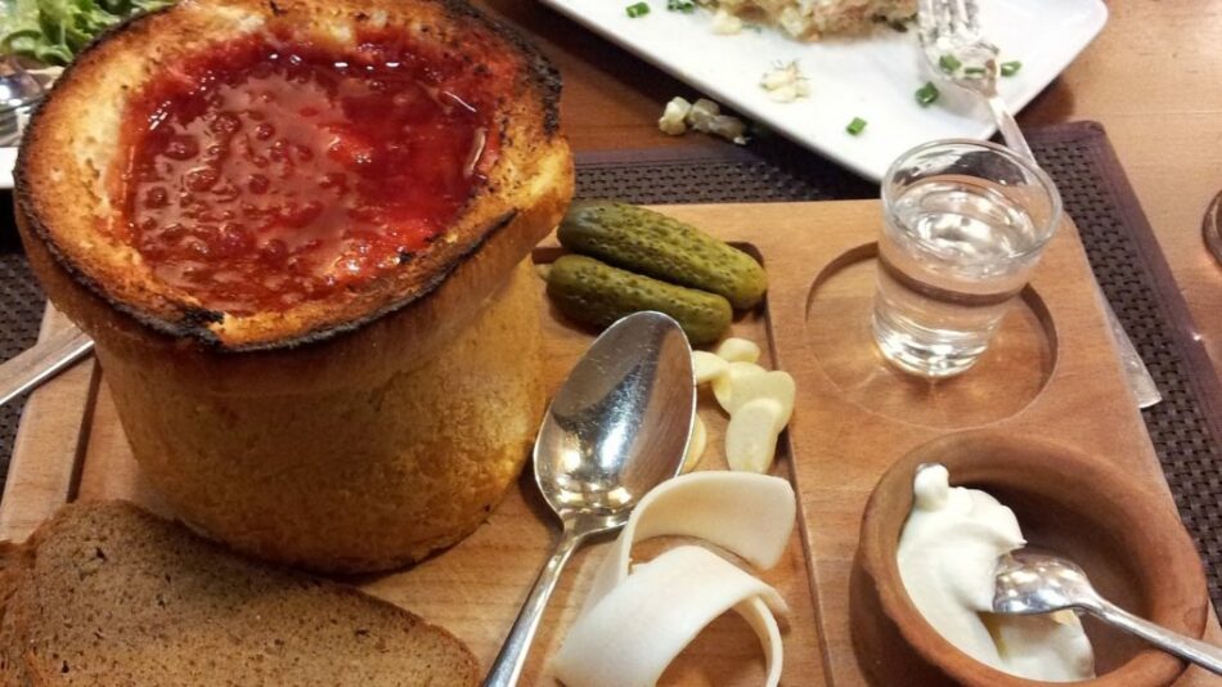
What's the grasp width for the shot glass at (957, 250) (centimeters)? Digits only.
4.5

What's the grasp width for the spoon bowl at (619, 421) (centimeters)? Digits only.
3.7

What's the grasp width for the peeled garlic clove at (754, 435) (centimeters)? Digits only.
1.4

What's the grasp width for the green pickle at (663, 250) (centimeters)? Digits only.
1.8

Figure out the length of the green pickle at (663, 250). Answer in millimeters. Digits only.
61

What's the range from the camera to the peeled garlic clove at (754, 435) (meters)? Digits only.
0.454

